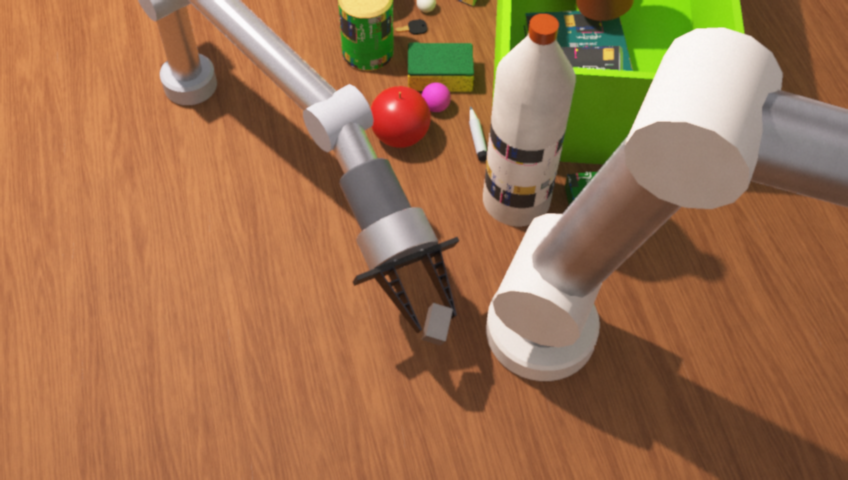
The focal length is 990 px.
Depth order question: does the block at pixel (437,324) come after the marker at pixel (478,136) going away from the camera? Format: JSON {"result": false}
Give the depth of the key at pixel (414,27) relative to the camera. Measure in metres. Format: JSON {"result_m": 1.46}
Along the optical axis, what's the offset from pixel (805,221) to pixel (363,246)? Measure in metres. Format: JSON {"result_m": -0.19}
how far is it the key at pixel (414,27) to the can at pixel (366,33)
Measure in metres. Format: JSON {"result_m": 0.13}
